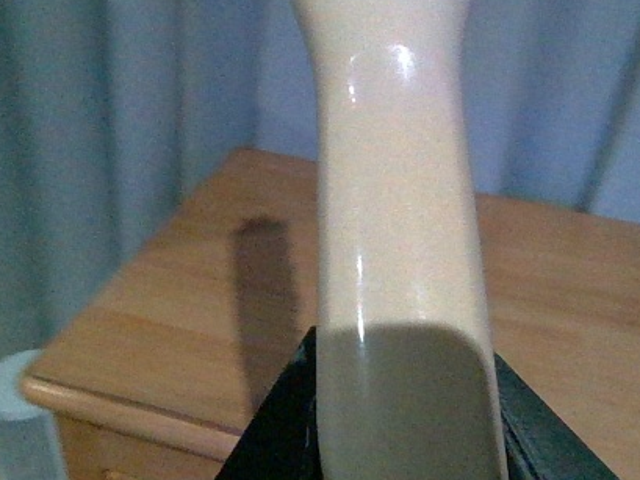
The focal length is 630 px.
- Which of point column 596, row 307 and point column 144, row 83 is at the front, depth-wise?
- Point column 596, row 307
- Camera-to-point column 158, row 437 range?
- 16.2 in
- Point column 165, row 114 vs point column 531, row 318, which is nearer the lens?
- Point column 531, row 318
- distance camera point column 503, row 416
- 3.1 in
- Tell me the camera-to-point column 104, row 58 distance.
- 27.7 in
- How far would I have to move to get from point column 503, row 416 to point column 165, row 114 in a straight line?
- 27.1 in
